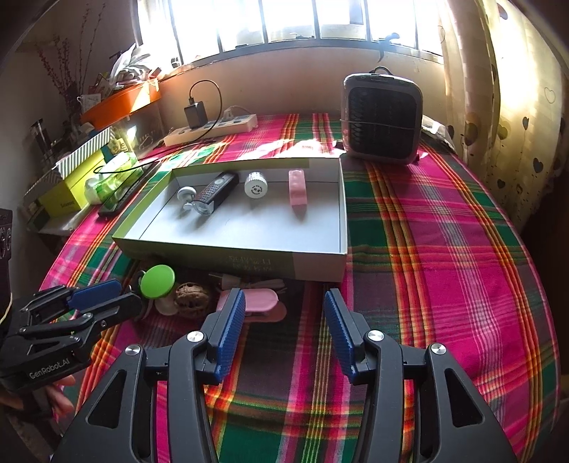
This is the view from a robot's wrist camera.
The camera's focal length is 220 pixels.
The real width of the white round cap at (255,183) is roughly 1.0 in.
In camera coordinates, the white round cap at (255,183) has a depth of 9.5 in.
